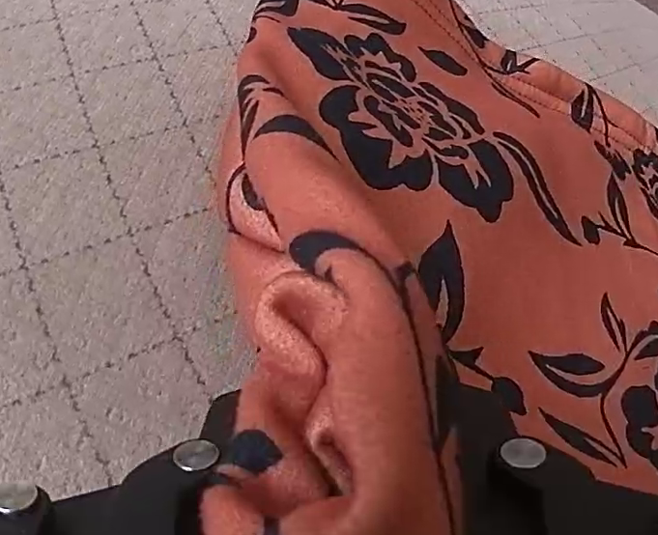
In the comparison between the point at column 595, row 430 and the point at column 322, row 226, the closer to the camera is the point at column 322, row 226.
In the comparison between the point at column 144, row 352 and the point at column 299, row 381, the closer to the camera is the point at column 299, row 381.
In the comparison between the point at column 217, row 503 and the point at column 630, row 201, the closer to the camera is the point at column 217, row 503.
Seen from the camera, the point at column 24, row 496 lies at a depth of 7.4 cm.
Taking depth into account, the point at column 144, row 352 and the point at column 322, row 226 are 7.3 cm apart.
